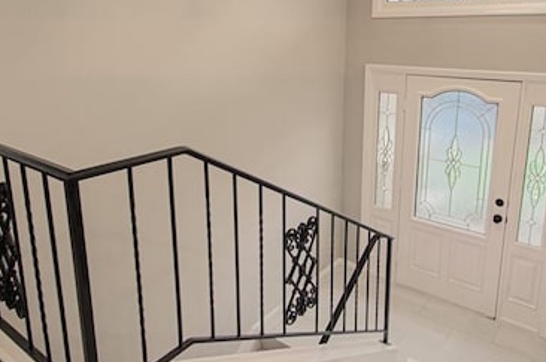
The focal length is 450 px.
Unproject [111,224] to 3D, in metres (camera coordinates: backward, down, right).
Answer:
(-2.68, 0.23, -0.90)

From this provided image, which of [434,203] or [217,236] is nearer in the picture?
[217,236]

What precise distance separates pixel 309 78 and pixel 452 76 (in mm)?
1281

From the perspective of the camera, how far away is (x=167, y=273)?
3.08m

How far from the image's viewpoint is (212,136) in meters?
3.16

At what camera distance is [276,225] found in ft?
12.8

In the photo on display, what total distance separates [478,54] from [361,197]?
185cm

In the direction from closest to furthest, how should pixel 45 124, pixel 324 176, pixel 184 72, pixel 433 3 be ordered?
pixel 45 124 → pixel 184 72 → pixel 433 3 → pixel 324 176

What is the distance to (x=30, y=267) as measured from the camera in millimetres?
2409

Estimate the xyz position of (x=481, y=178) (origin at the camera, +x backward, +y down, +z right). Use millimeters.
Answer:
(-3886, -28, 1901)

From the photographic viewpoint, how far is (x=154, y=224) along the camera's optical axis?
292 cm

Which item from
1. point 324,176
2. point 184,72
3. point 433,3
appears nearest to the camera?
point 184,72

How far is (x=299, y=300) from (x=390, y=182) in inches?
64.3

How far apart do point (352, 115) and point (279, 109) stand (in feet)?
3.68

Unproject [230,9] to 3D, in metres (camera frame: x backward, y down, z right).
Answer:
(-3.06, -1.20, -0.29)

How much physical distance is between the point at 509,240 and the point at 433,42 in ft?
6.26

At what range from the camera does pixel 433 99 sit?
13.0 feet

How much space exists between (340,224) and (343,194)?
40 cm

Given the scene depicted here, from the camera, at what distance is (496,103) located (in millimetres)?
3606

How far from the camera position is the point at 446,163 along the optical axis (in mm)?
4061

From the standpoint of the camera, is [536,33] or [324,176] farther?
[324,176]

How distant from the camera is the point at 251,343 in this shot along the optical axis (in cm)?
403

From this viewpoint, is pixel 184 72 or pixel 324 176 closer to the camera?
pixel 184 72
